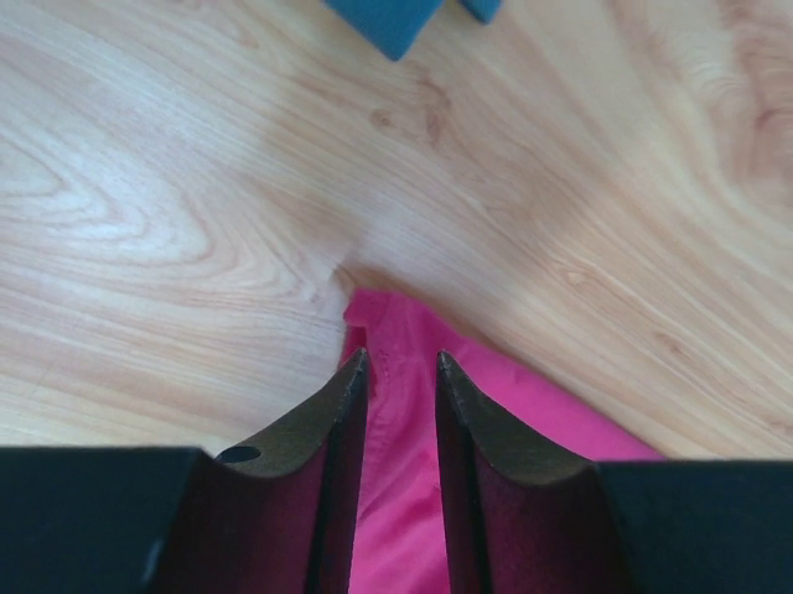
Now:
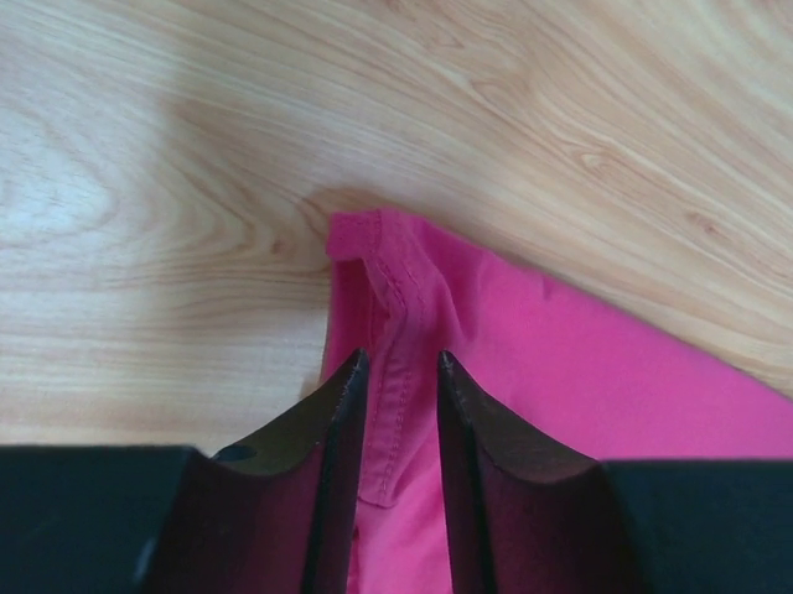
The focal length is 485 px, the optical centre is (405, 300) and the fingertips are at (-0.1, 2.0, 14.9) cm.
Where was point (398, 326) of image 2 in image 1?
[383, 391]
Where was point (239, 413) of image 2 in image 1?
[258, 416]
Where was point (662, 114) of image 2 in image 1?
[640, 251]
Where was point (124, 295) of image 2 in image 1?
[200, 311]
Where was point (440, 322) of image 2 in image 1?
[418, 394]
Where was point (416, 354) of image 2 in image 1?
[398, 413]
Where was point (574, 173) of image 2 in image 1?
[559, 286]
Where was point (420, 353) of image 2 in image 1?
[401, 412]
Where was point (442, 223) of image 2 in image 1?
[447, 306]
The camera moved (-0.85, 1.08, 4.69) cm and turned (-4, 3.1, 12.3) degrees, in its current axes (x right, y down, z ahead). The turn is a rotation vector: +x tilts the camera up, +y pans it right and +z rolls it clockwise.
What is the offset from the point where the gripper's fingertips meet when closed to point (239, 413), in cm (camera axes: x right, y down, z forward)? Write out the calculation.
Same point in image 1: (258, 416)
Lens distortion: small
Without the rotation = (258, 416) rotated by (4, -3.1, -12.3) degrees = (256, 414)
Parallax in x = 256 - 239 = 17 px
Pixels from centre = 256 - 405 = -149 px
Depth = (focal length * move right - pixels from centre * move ahead) / parallax = (485 * (-0.85) - (-149) * 4.69) / 17 = (-412.25 - (-698.81)) / 17 = 286.56 / 17 = 16.9 cm
Right of the camera = (x - centre x) * depth / focal length = (239 - 405) * 16.9 / 485 = -5.8 cm
Down from the camera = (y - centre y) * depth / focal length = (413 - 300) * 16.9 / 485 = 3.9 cm
Offset = (right, down, depth) - fingertips = (-5.8, 3.9, 16.9) - (-0.1, 2.0, 14.9) = (-5.7, 1.9, 2.0) cm
Is that point where the fingertips would close? no
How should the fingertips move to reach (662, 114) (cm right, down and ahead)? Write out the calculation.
Same point in image 1: (640, 251)
Lens distortion: small
Without the rotation = (640, 251) rotated by (4, -3.1, -12.3) degrees = (592, 172)
Parallax in x = 592 - 662 = -70 px
Pixels from centre = 592 - 405 = 187 px
Depth = (focal length * move right - pixels from centre * move ahead) / parallax = (485 * (-0.85) - 187 * 4.69) / (-70) = (-412.25 - 877.03) / (-70) = -1289.28 / (-70) = 18.4 cm
Right of the camera: about 9.9 cm
Down from the camera: about -7.2 cm
Offset = (right, down, depth) - fingertips = (9.9, -7.2, 18.4) - (-0.1, 2.0, 14.9) = (10.0, -9.2, 3.5) cm
Is that point where the fingertips would close? no
